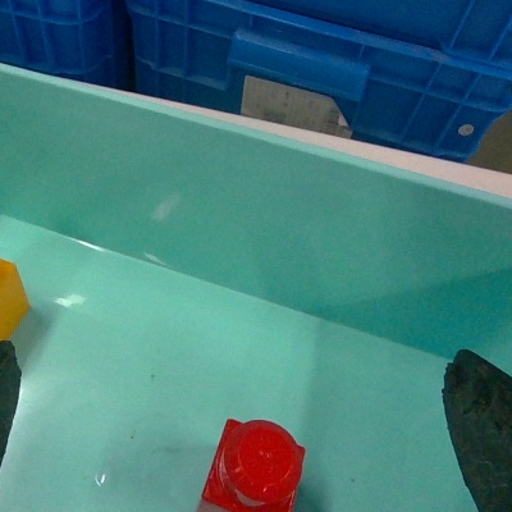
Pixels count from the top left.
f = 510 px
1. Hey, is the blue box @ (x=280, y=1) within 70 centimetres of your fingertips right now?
Yes
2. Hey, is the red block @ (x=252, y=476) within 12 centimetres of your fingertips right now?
Yes
